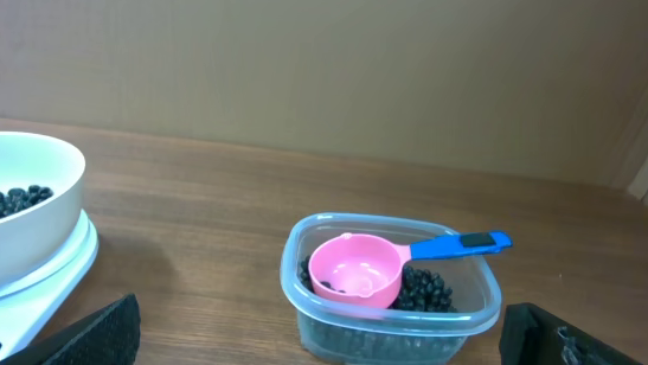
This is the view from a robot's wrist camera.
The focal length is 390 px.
<question>Find the depth of pixel (457,69). Report lengths in inches.</question>
<answer>23 inches</answer>
<question>Which one's nearer, pixel (469,109) or pixel (164,347)?</question>
<answer>Pixel (164,347)</answer>
<question>Which one is closer to the lens, pixel (519,349) or pixel (527,127), in this image?</question>
<answer>Pixel (519,349)</answer>
<question>What's the depth to pixel (428,244)? Report lengths in inches.</question>
<answer>12 inches</answer>
<question>How much distance lies between pixel (469,109) and pixel (428,244), point to point? Report lengths in inches.</question>
<answer>15 inches</answer>
<question>Depth estimate for pixel (6,12), please. Report lengths in inches.</question>
<answer>21 inches</answer>
<question>So how far is pixel (6,12) from pixel (164,347)? Report lengths in inches.</question>
<answer>22 inches</answer>
